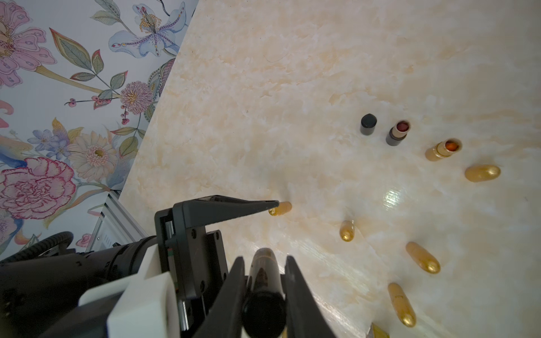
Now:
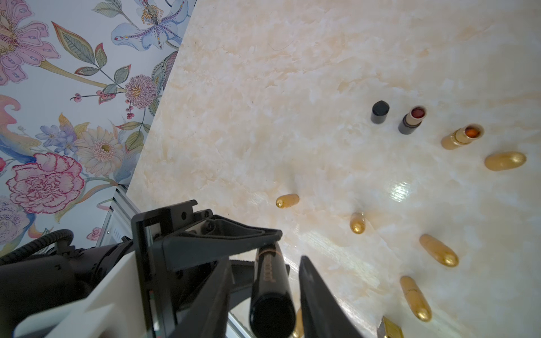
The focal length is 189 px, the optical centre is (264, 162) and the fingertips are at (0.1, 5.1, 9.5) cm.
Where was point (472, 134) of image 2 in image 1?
[451, 148]
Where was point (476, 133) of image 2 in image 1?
[455, 147]
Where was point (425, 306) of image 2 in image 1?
[410, 311]
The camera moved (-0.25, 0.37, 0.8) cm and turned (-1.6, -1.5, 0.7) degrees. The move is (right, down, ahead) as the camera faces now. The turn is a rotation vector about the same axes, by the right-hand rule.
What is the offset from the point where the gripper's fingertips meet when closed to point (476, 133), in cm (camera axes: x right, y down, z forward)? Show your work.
Same point in image 1: (455, 147)
Lens distortion: small
Without the rotation = (455, 147) rotated by (1.6, 1.5, -0.7) degrees = (466, 139)
Shift in x = 466 - 476 = -10 px
Pixels from centre = 466 - 264 = 202 px
Depth = (focal length * move right - pixels from centre * move ahead) / shift = (189 * (-0.25) - 202 * 0.8) / (-10) = (-47.25 - 161.6) / (-10) = -208.85 / (-10) = 20.9 cm
Right of the camera ~ 23.6 cm
Down from the camera ~ -2.9 cm
Offset = (right, down, depth) - fingertips = (23.6, -2.9, 20.9) - (0.1, 5.1, 9.5) = (23.5, -8.0, 11.4) cm
If I closed now, would that point be between the fingertips? no
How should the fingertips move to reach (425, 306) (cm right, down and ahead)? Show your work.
Same point in image 1: (410, 311)
Lens distortion: small
Without the rotation = (410, 311) rotated by (1.6, 1.5, -0.7) degrees = (417, 304)
Shift in x = 417 - 425 = -8 px, too small to triangulate
Depth ~ 20.1 cm
Right of the camera ~ 17.2 cm
Down from the camera ~ 14.3 cm
Offset = (right, down, depth) - fingertips = (17.2, 14.3, 20.1) - (0.1, 5.1, 9.5) = (17.1, 9.2, 10.6) cm
If I closed now, would that point be between the fingertips? no
